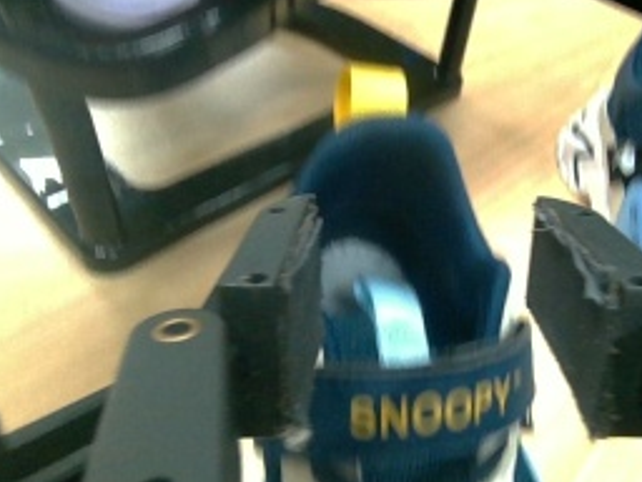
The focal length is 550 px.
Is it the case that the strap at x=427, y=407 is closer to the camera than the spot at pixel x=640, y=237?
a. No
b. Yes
b
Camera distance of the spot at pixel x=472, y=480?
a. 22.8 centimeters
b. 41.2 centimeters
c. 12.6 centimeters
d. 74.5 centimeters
c
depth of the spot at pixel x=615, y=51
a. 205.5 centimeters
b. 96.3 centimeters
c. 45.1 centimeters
c
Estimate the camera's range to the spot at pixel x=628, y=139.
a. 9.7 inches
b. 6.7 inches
a
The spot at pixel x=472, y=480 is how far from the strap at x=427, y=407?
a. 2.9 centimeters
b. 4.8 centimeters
a
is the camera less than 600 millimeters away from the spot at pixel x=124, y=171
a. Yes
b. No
a
